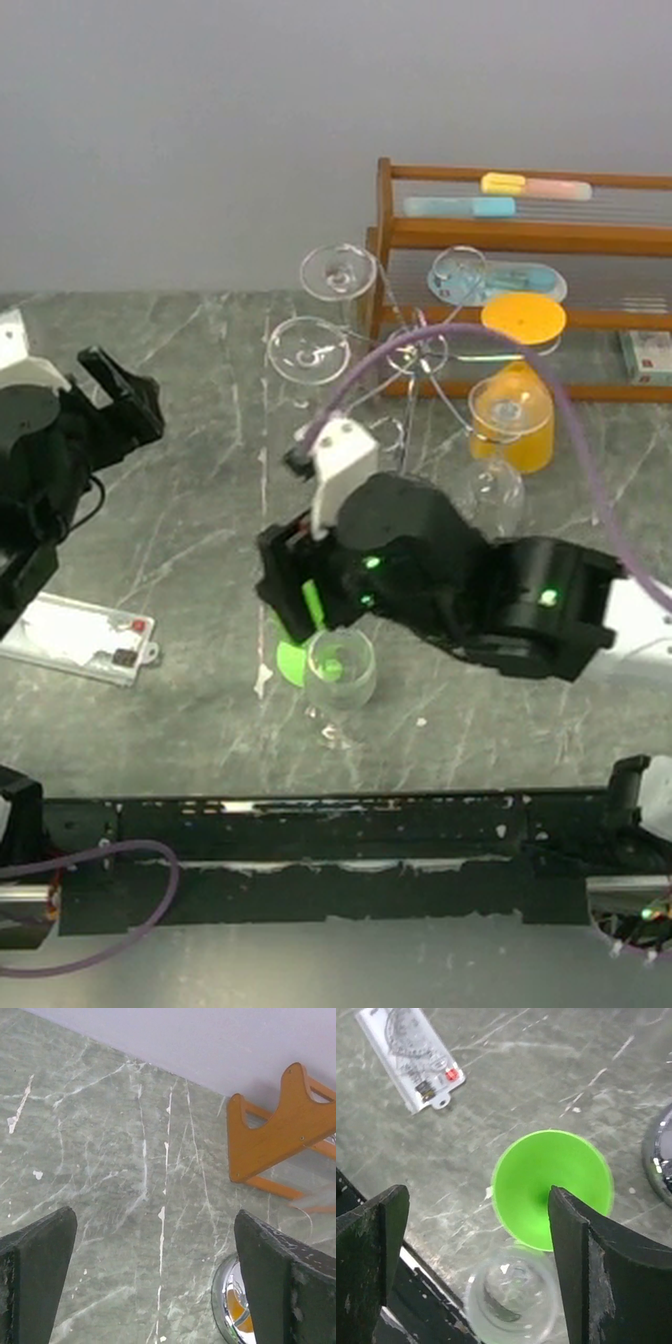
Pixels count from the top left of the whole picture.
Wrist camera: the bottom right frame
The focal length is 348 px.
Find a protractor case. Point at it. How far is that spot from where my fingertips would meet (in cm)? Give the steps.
Where the fingertips would meet: at (477, 1193), depth ≈ 14.9 cm
Protractor case: at (409, 1048), depth ≈ 45.8 cm
Ahead = object depth − fingertip depth = 45.8 − 14.9 = 30.9 cm
Right of the fingertips ≈ -10.2 cm
Down from the fingertips ≈ -15.4 cm
Total distance = √(ahead² + right² + down²) = √(30.9² + (-10.2)² + (-15.4)²) = 36.0 cm
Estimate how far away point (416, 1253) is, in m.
0.412
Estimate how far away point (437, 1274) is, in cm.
40.2
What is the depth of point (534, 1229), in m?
0.251
